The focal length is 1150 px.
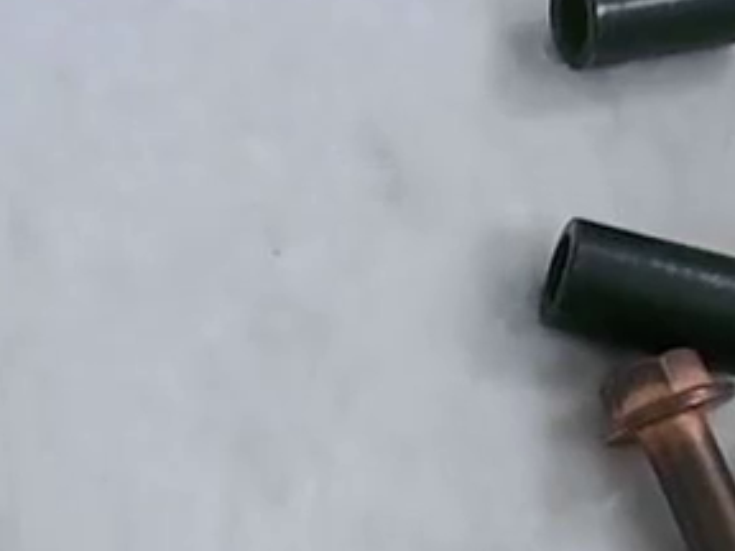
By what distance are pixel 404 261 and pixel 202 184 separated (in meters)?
0.035

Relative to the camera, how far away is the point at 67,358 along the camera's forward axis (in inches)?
6.88

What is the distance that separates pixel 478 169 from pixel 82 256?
0.066 metres

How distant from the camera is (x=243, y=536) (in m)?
0.167

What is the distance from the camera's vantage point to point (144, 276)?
7.16 inches

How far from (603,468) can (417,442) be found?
0.028m

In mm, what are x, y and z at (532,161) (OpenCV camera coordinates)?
(27, -18, 197)

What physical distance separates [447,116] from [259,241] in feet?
0.128

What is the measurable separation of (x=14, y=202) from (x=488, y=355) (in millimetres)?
80

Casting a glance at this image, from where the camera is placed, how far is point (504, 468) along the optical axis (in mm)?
176

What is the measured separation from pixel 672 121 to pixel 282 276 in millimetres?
70

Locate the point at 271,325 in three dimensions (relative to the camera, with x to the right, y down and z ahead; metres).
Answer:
(-0.015, 0.008, 0.181)

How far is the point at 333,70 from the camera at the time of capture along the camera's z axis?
0.201 metres

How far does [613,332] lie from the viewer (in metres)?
0.183

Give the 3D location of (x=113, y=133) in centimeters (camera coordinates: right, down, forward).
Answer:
(-4.2, -2.4, 19.2)

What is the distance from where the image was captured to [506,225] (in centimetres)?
19.2

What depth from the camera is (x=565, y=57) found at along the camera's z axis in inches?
8.11

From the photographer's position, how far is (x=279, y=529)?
16.8cm
